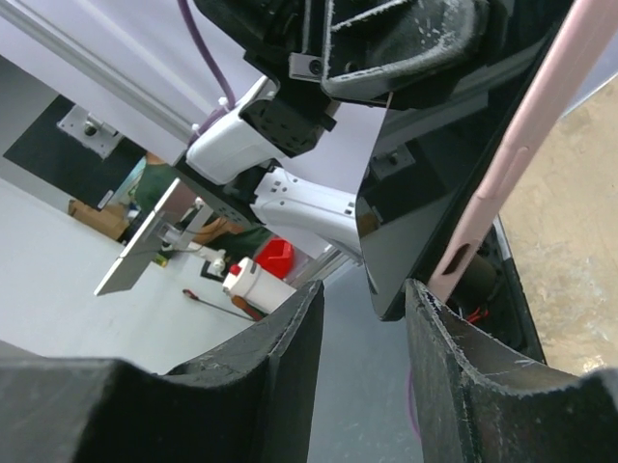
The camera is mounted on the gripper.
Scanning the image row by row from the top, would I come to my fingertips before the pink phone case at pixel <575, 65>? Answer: no
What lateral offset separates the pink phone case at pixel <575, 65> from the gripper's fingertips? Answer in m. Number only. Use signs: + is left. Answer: -0.045
